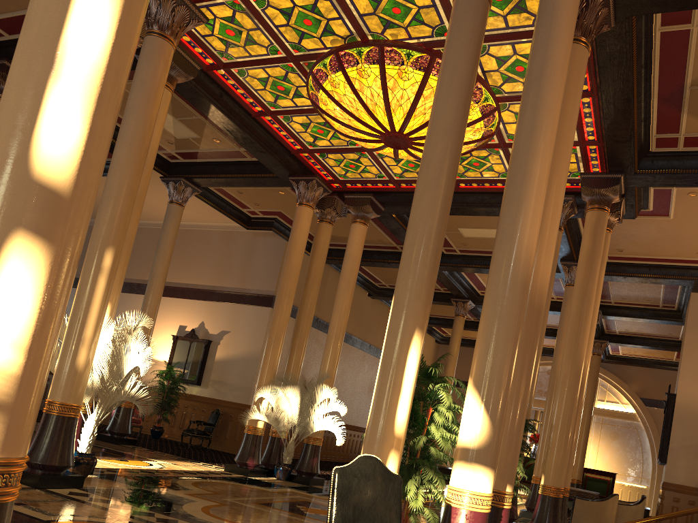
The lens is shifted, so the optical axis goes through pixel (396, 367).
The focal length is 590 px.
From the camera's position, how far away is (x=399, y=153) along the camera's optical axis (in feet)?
31.2

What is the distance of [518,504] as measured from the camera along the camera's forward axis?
654 inches

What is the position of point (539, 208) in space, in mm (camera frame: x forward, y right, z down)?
(4901, 1171, -1310)

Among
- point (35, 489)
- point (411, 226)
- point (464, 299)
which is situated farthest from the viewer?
point (464, 299)

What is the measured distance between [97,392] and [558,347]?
31.9 feet

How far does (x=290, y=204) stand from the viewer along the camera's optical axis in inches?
561

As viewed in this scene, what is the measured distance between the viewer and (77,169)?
6.62 ft

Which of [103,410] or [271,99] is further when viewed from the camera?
[271,99]

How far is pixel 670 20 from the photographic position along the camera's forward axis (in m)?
6.47

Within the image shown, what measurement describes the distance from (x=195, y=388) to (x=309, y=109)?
364 inches

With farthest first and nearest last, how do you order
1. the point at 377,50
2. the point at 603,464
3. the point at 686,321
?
1. the point at 603,464
2. the point at 686,321
3. the point at 377,50

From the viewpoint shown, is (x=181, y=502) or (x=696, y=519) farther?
(x=696, y=519)

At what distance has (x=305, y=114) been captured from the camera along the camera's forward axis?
9.89 metres

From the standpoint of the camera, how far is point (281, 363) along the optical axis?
16.8 m

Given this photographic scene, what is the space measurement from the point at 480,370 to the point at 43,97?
346 centimetres

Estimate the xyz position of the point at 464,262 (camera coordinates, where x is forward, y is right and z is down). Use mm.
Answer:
(15590, 1773, -2751)

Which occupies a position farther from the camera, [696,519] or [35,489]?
[696,519]

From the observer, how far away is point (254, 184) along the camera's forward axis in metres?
12.6

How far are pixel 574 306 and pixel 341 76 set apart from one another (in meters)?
4.86

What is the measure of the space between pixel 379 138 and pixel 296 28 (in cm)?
189

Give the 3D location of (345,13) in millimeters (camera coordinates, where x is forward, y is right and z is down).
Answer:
(7211, -666, -4300)

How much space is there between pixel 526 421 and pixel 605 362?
666 inches

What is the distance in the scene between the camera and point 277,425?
36.9 feet
